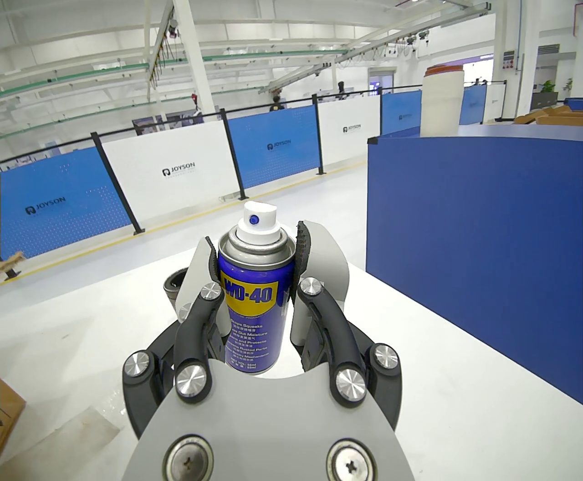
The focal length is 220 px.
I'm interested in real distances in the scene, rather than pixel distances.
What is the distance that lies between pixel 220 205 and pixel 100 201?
1.258 meters

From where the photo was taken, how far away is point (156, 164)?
2.431 meters

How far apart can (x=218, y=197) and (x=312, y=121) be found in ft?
5.580

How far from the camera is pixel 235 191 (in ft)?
9.562

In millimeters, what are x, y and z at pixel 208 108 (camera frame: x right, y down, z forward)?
(-827, -1582, 2660)

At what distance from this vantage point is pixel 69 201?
2.185 metres

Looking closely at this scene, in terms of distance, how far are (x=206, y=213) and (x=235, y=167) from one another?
69.7cm

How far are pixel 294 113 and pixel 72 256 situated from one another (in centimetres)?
308.9

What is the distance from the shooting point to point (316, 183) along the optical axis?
10.217 feet

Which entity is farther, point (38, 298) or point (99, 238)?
point (99, 238)

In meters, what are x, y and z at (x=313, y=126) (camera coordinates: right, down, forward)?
(0.523, -1.580, 3.083)

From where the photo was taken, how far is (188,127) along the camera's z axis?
2459 millimetres

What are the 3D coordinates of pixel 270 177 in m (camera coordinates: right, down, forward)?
(-0.100, -0.827, 3.062)

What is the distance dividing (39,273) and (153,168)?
1487 millimetres

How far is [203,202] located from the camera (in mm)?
2852

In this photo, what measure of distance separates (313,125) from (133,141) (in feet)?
7.348

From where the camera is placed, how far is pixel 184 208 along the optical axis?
272.1 cm

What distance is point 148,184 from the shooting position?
8.047ft

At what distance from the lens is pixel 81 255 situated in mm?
2276
